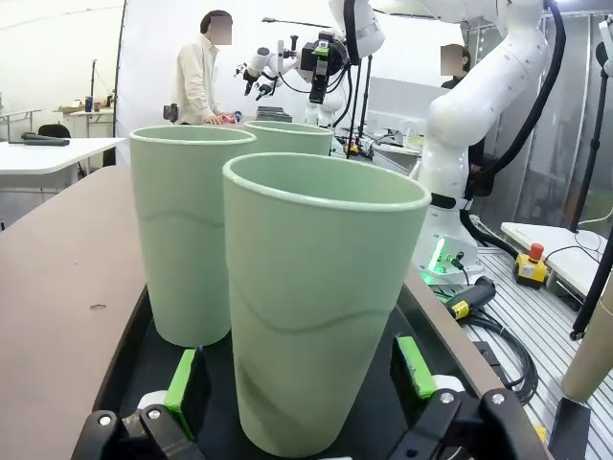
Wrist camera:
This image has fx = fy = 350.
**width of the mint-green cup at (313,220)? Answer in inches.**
about 2.7 inches

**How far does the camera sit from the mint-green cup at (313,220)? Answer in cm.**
about 10.6 centimetres

